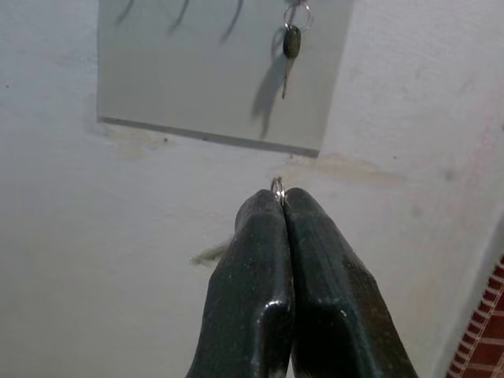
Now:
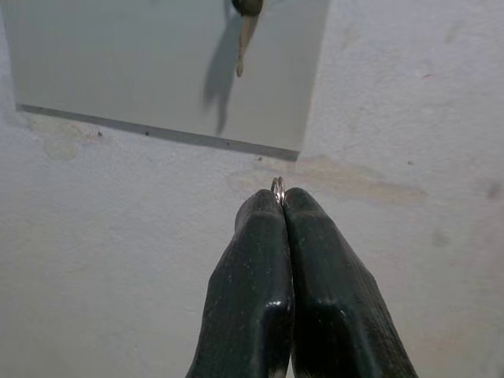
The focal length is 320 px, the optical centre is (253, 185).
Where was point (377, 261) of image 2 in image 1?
[375, 231]
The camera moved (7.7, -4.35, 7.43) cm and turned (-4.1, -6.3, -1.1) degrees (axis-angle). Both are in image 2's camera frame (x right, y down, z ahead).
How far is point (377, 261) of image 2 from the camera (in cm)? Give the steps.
Match in image 1: (375, 231)
Lens distortion: small
With the camera's turn undone = (375, 231) rotated by (4.1, 6.3, 1.1) degrees = (415, 212)
Disparity in y = 212 - 261 = -49 px
Pixels from centre = 212 - 185 = 27 px
Depth = (focal length · move down - pixels from centre · move ahead) / disparity = (320 · (-4.35) - 27 · 7.43) / (-49) = (-1392 - 200.61) / (-49) = -1592.61 / (-49) = 32.5 cm
